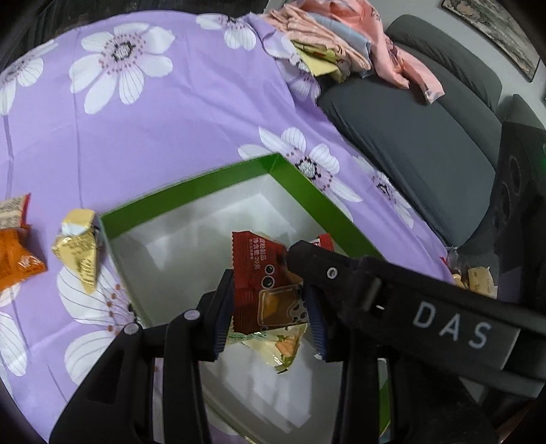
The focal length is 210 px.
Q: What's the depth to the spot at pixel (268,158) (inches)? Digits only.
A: 9.1
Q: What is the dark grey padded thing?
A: It is a sofa.
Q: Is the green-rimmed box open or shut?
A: Open
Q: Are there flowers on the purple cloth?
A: Yes, white ones.
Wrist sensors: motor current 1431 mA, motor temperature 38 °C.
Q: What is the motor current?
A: The motor current is 1431 mA.
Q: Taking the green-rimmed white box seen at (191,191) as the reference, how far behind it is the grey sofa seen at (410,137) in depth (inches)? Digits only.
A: 11.9
